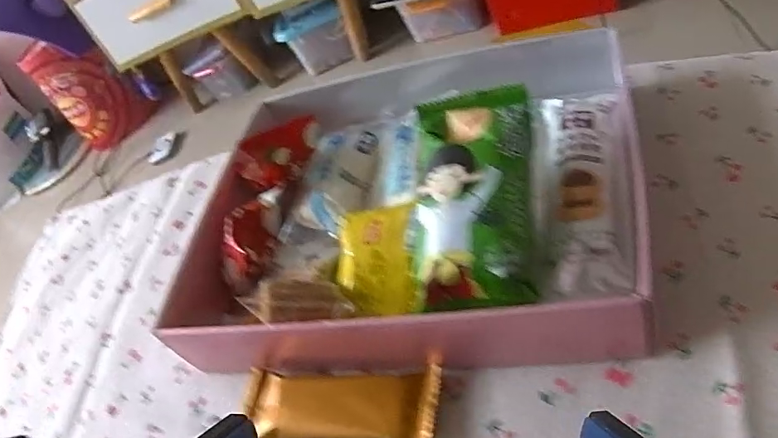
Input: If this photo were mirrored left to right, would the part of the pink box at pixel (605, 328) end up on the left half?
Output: yes
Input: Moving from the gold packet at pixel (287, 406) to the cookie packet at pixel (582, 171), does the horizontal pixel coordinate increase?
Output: yes
